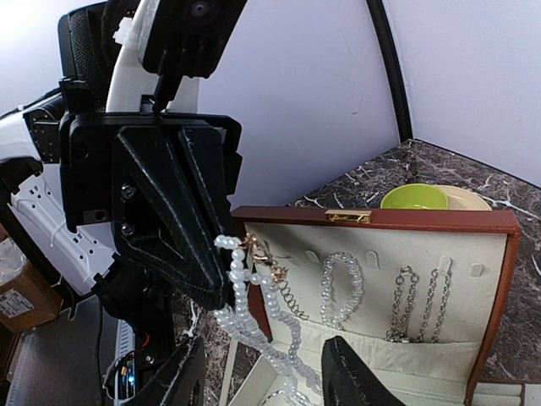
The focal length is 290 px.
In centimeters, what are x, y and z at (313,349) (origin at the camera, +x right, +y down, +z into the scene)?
(5.3, 15.4, 27.7)

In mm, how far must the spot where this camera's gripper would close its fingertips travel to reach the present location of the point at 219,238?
43

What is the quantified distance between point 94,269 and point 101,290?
1.33 inches

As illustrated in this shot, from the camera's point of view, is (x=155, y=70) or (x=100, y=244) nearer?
(x=155, y=70)

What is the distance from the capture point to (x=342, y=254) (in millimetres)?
214

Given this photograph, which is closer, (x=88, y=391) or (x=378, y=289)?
(x=378, y=289)

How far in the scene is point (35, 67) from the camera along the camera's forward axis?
40.5 centimetres

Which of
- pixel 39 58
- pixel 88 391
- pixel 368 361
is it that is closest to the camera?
pixel 368 361

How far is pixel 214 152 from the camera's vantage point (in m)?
0.127

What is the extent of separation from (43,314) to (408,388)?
80.0 centimetres

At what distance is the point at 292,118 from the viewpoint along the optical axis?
2.108 ft

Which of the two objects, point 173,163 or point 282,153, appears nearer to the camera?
point 173,163

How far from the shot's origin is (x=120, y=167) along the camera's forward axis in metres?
0.113

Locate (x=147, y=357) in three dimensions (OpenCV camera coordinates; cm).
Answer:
(-18.4, 24.5, 39.4)

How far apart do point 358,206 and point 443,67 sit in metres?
0.379

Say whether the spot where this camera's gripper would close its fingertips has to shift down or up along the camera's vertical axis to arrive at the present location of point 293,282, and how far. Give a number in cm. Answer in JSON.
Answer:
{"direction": "down", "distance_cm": 2.1}

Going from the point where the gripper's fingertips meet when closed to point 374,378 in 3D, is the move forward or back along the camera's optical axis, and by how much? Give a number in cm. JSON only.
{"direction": "back", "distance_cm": 2.9}

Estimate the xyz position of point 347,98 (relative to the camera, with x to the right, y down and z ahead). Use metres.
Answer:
(0.209, -0.261, 0.667)

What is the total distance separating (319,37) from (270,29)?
11.9cm

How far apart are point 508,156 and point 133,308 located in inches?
30.14

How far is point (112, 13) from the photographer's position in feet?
0.453

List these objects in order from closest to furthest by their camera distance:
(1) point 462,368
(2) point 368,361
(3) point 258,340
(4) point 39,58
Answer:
(3) point 258,340, (1) point 462,368, (2) point 368,361, (4) point 39,58

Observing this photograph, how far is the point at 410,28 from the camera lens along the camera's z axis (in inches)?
21.12

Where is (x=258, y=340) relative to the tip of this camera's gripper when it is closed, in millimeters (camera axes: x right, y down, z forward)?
(-2, 0, 8)

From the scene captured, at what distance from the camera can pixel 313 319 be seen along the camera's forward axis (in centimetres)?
26.4

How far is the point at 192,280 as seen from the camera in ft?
0.318

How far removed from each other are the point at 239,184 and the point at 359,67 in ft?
1.379
